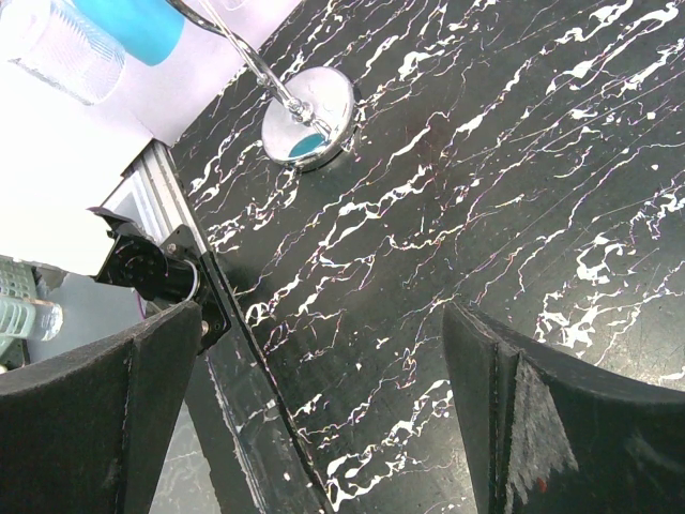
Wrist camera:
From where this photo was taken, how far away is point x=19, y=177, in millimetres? Approximately 673 millimetres.
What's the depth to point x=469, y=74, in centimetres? Approximately 45.6 centimetres.
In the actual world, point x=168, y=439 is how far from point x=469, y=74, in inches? Approximately 18.2 inches.
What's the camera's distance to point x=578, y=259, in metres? Approximately 0.353 metres.
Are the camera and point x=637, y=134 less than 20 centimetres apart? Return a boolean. False
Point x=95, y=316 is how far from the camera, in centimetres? Approximately 68.7 centimetres.
